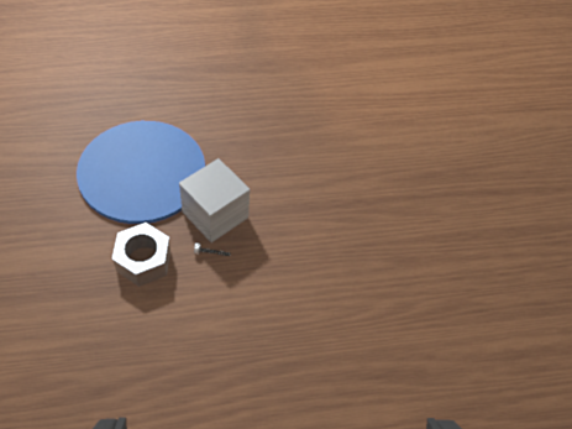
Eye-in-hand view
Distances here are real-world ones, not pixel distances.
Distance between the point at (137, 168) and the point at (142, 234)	6.5 centimeters
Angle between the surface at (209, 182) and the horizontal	0 deg
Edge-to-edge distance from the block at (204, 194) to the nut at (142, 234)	2.5 centimeters
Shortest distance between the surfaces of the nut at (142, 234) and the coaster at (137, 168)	1.1 centimeters
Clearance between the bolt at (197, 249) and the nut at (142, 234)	1.6 centimeters
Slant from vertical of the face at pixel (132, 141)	90 deg
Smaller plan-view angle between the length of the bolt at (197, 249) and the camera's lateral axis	8 deg
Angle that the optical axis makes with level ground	55 deg
